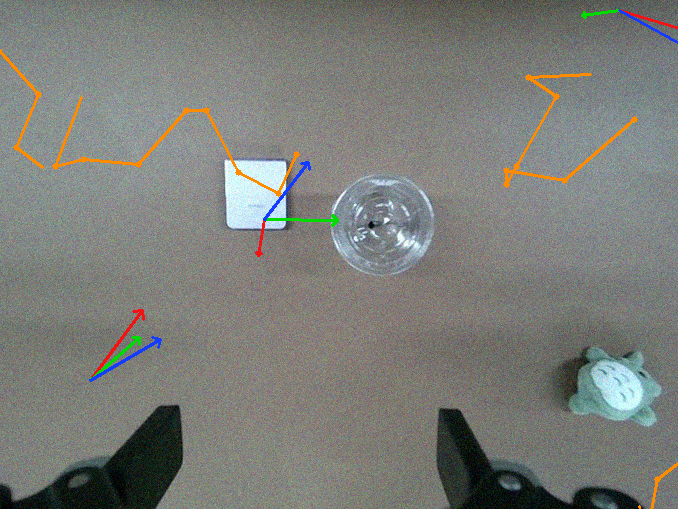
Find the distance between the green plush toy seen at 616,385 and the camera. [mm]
532 mm

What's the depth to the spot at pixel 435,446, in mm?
614 mm

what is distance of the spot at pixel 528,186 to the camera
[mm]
554 mm

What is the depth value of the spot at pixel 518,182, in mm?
554 mm

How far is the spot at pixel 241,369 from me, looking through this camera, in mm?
597 mm

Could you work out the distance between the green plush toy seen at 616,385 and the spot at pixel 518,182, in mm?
281 mm

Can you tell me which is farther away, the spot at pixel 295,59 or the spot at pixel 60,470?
The spot at pixel 60,470

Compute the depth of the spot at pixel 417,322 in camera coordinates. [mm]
584 mm

